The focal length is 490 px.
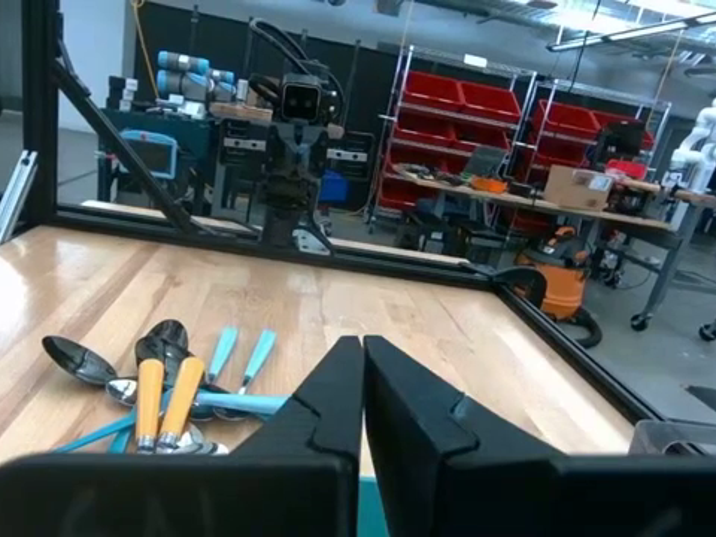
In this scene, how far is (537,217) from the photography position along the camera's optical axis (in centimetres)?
362.8

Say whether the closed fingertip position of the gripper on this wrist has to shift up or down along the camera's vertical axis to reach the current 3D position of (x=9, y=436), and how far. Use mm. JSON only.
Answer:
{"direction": "down", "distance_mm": 92}

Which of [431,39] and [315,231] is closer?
[315,231]

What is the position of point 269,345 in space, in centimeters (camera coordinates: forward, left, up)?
(48.0, 9.0, -7.7)

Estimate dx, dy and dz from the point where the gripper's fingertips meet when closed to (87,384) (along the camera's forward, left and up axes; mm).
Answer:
(256, 216, -73)

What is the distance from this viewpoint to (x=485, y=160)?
3.87m

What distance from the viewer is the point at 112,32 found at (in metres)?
4.21

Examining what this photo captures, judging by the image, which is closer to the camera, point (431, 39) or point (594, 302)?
point (594, 302)

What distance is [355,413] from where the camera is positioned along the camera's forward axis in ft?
0.23

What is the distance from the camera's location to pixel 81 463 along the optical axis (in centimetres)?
3.3

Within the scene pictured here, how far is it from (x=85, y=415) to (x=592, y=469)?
1.235 feet

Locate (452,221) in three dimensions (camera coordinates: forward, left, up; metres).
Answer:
(3.363, -0.632, 0.318)

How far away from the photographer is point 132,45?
430.9cm

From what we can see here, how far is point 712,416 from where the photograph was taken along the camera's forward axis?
256.7 centimetres

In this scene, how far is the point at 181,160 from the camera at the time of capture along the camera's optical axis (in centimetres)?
262.9

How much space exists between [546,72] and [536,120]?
51.7 cm

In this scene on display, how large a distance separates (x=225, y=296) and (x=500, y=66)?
5101mm

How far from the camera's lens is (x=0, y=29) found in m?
3.88

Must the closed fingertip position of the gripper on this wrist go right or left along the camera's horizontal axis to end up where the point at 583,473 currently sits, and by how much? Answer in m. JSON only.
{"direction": "right", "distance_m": 0.016}

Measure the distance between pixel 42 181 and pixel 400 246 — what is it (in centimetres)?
282.1

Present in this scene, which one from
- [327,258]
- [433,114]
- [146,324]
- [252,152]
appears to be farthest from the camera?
[433,114]

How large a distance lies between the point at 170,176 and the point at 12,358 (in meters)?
2.42

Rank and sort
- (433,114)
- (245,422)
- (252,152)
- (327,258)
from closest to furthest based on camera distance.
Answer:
(245,422), (252,152), (327,258), (433,114)

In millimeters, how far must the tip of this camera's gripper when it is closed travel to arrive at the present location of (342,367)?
23

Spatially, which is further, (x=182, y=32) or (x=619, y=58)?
(x=619, y=58)

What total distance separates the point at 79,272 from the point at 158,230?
0.17 meters

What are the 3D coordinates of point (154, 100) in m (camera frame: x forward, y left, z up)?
(2.717, 1.185, 0.977)
